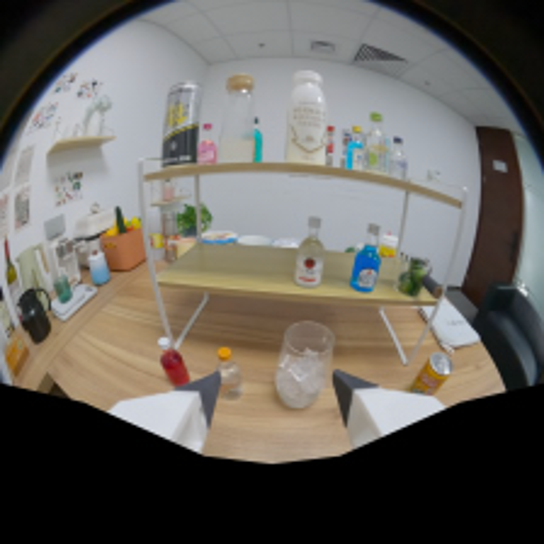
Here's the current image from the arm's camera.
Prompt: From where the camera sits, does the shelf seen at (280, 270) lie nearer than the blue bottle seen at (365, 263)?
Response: no

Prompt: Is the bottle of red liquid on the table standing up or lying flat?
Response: It is standing up, with a slight tilt in the view.

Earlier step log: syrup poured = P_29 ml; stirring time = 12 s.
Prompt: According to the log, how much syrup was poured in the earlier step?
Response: P_29 ml

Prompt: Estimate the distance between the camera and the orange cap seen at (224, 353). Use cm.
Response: Approximately 26.2 centimetres.

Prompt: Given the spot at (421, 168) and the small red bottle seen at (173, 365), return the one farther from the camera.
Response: The spot at (421, 168) is farther.

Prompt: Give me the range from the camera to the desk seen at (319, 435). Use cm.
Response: Roughly 23.1 centimetres from the viewpoint.

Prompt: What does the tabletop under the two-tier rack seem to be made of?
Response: It seems to be made of wood or a wood-look laminate.

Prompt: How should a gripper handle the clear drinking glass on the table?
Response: Gently, keeping it upright

